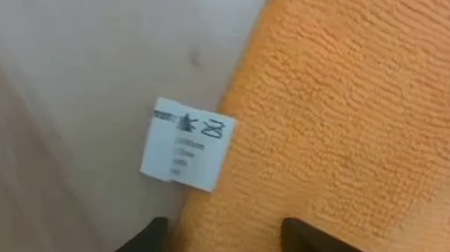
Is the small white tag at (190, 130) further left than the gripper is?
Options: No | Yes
Yes
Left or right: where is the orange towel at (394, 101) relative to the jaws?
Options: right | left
right
